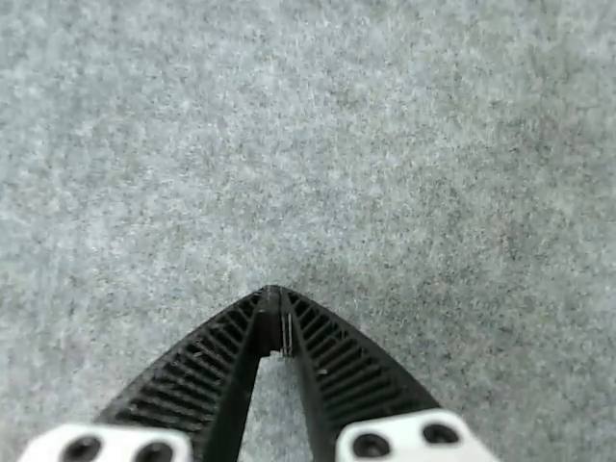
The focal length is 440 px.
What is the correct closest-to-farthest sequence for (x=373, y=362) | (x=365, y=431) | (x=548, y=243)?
(x=365, y=431) < (x=373, y=362) < (x=548, y=243)

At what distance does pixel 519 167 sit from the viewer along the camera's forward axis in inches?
5.50

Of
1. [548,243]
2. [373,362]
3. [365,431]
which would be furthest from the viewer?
[548,243]

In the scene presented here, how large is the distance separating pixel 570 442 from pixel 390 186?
93mm

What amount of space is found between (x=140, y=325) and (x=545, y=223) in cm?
13.0

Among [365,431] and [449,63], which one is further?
[449,63]

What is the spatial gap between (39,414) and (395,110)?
0.485 ft

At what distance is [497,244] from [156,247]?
107mm

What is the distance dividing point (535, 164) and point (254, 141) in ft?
0.30

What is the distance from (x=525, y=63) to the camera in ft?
0.47

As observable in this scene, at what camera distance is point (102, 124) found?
146mm

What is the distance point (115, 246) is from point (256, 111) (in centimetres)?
6.3

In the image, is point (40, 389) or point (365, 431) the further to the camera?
point (40, 389)

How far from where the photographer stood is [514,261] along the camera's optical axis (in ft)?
0.45

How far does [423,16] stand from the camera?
147 mm

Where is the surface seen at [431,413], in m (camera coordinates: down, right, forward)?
(0.032, 0.023, 0.076)

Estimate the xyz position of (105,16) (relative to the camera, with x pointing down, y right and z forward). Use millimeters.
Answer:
(-71, -65, 149)

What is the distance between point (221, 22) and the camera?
0.488 ft

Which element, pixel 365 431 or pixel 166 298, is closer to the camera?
pixel 365 431

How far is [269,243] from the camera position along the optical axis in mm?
140

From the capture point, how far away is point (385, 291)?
0.450 ft

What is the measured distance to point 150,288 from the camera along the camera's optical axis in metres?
0.14

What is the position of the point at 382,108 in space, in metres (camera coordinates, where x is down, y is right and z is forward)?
(-0.039, 0.028, 0.145)
